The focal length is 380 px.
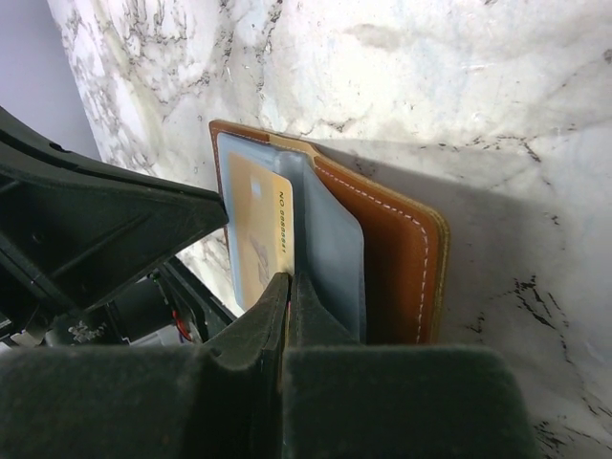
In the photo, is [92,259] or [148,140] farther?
[148,140]

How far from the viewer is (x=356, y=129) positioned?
11.6 cm

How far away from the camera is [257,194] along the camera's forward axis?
152 millimetres

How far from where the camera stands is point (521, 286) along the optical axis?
90 mm

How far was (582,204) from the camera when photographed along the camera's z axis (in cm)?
7.3

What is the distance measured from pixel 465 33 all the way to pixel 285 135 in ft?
0.27

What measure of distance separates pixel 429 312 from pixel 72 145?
2.141 ft

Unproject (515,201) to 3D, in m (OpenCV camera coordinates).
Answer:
(0.047, -0.007, 0.084)

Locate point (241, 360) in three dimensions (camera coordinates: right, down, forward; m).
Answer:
(-0.012, 0.023, 0.067)

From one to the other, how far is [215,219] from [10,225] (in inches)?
3.24

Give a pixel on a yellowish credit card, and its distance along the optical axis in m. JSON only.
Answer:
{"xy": [253, 220], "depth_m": 0.162}

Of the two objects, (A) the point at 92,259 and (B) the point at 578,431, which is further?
(A) the point at 92,259

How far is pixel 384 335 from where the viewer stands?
0.12m

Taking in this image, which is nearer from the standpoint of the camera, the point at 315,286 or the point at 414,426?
the point at 414,426

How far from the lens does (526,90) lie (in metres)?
0.07

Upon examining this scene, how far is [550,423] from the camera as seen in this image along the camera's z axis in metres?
0.10

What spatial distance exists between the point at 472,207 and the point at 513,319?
0.03m

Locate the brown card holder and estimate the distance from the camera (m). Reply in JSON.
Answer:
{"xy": [402, 258], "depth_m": 0.104}

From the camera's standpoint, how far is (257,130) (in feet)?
0.53
